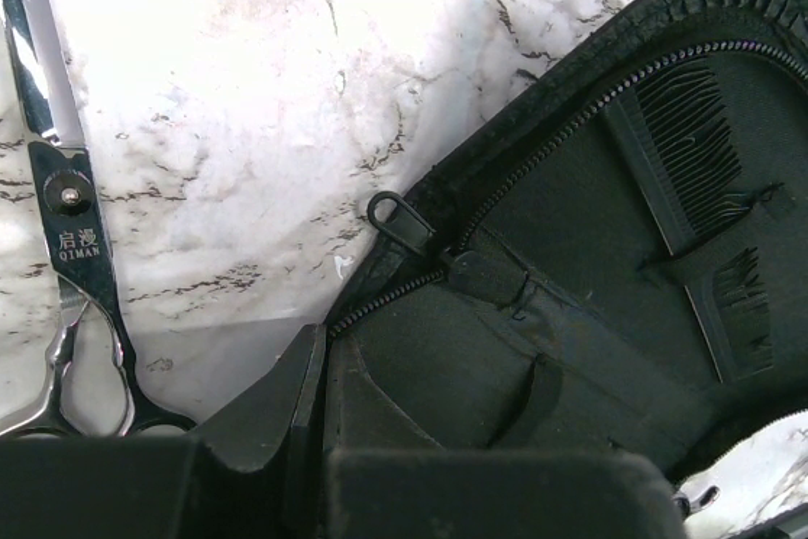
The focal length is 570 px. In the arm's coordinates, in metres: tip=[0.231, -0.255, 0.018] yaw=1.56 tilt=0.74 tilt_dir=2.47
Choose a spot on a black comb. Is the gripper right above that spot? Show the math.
Black comb: pixel (685, 110)
Going straight down, the gripper lands at: (316, 341)
Error right in the image ≈ 0.097 m
Error up in the image ≈ 0.059 m
Image right, in the arm's axes = (cos(yaw), sin(yaw)) = (cos(1.56), sin(1.56)) = (0.011, 1.000)
Image up, in the arm's axes = (-sin(yaw), cos(yaw)) = (-1.000, 0.011)
Move = error right * image right + error up * image up = 0.097 * (0.011, 1.000) + 0.059 * (-1.000, 0.011) = (-0.058, 0.098) m
New position = tip + move = (0.231, -0.255) + (-0.058, 0.098) = (0.173, -0.157) m
Distance to move = sqrt((-0.058)^2 + 0.098^2) = 0.114 m
Lined up (within 0.02 m)? 0.114 >= 0.02, so no
